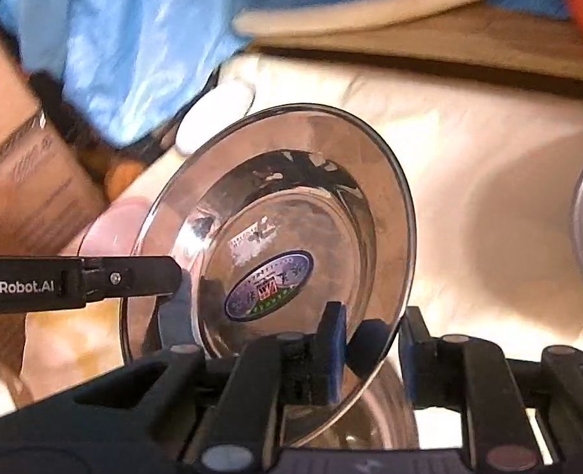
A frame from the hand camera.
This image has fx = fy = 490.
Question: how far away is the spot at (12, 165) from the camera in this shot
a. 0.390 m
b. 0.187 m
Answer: a

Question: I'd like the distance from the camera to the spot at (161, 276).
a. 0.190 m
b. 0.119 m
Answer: a

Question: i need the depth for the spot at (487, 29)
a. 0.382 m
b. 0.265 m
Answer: b

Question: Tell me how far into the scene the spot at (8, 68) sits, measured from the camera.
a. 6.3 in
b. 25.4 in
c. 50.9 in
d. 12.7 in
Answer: d

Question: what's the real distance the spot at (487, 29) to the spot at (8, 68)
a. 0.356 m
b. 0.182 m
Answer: a

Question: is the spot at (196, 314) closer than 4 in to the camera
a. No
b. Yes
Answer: a

